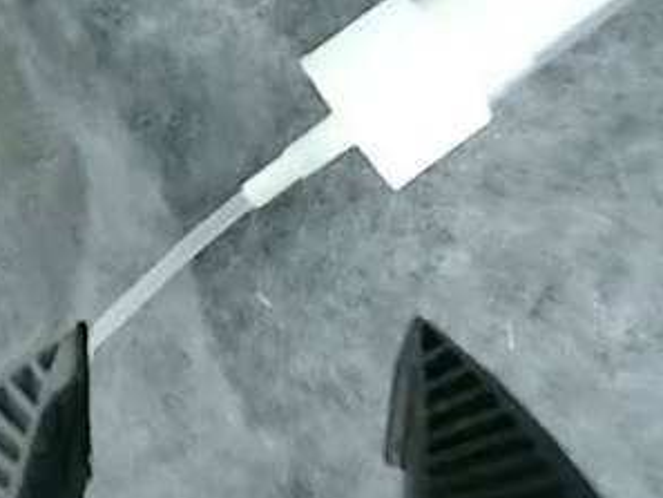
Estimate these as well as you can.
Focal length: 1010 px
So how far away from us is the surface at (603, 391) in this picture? about 16.3 cm
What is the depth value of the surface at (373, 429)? about 16.6 cm
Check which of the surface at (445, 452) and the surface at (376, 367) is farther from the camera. the surface at (376, 367)
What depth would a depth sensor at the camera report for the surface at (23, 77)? about 15.2 cm
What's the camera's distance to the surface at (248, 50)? about 15.1 cm
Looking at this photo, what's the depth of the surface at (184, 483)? about 17.1 cm
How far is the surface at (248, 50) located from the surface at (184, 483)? about 7.4 cm
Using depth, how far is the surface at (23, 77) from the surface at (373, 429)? about 7.9 cm
